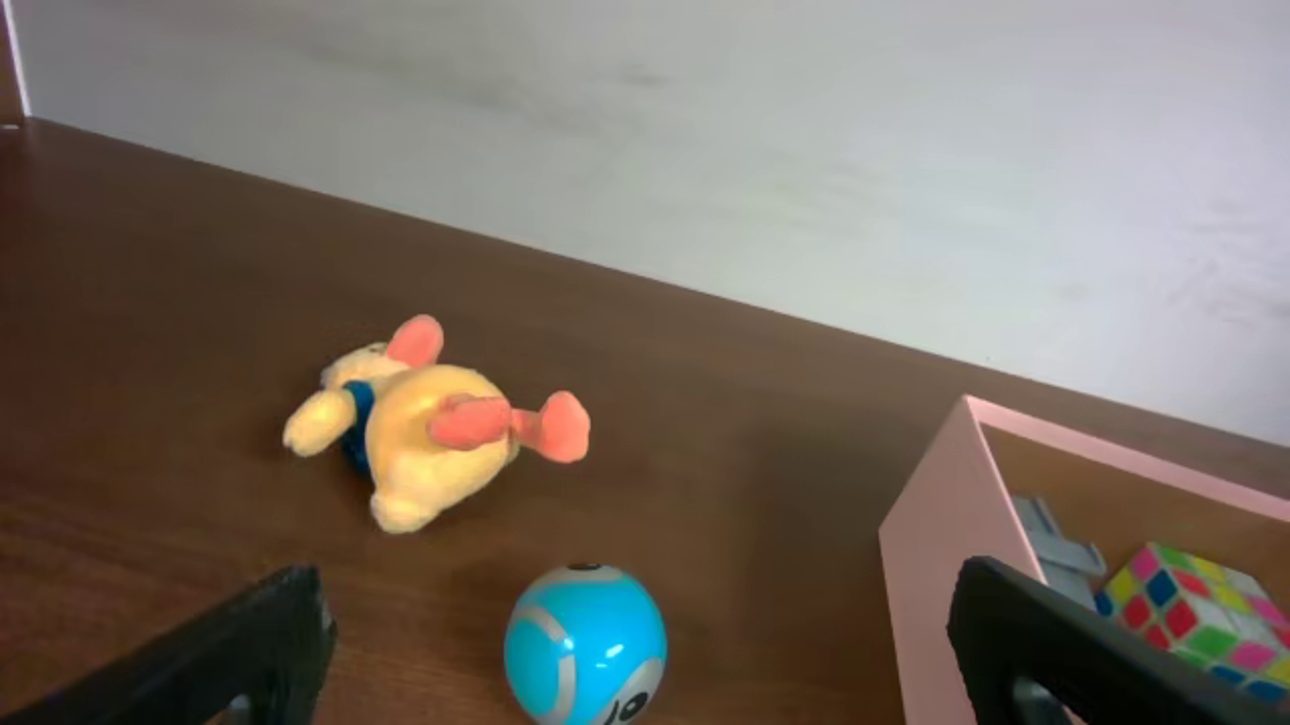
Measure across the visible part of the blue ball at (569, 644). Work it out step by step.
Actual size ≈ 5.6 cm
Edges: (504, 644), (666, 644)
Size in the image = 666 - 504 = 162 px
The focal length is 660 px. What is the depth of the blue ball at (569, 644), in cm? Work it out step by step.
Distance = focal length × actual size / size in the image = 660 × 5.6 / 162 = 22.8 cm
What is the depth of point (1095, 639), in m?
0.068
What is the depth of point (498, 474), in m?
0.346
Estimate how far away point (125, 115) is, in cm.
56.0
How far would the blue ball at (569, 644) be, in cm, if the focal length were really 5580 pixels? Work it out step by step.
Distance = focal length × actual size / size in the image = 5580 × 5.6 / 162 = 192.9 cm
